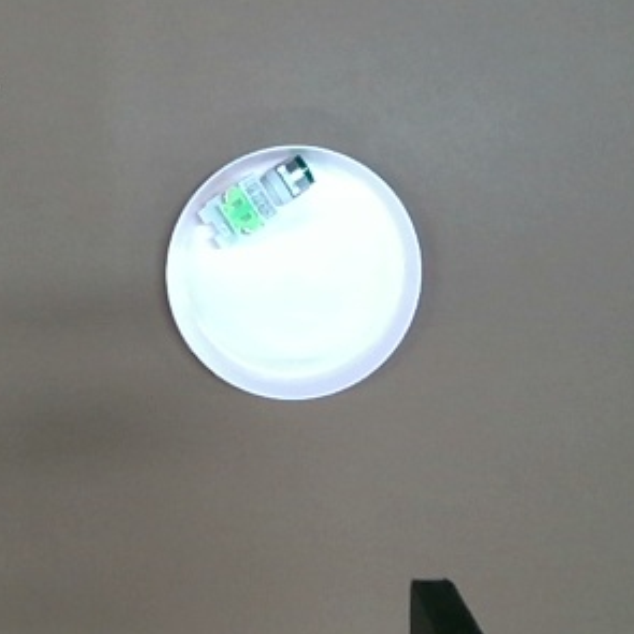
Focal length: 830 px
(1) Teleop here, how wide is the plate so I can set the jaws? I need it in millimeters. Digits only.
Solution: 186
